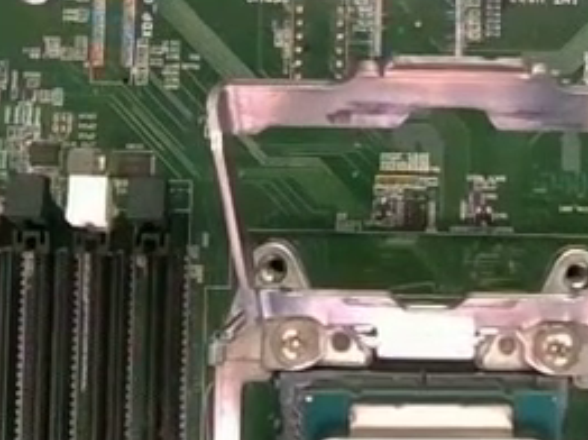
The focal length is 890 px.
Estimate depth: the point at [402, 124].
[A] 86 mm [B] 164 mm
[B]
For this image, determine the depth of the point at [115, 266].
[A] 166 mm [B] 322 mm
[A]
Tell me how far into the scene the point at [68, 16] sits, measured from the camera.
[A] 169 mm [B] 262 mm
[A]
What is the distance between the camera and the point at [407, 88]?
[A] 307 mm [B] 163 mm
[B]
Depth reading at the point at [39, 52]?
[A] 59 mm [B] 35 mm [C] 170 mm [D] 100 mm
[C]
the camera and the point at [418, 420] more than 340 mm apart?
[A] No [B] Yes
[A]
